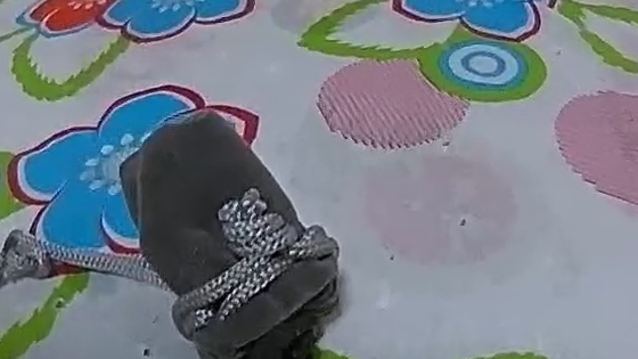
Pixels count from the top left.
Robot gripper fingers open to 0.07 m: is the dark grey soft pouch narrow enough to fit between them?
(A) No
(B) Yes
B
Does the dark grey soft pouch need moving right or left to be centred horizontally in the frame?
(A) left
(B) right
B
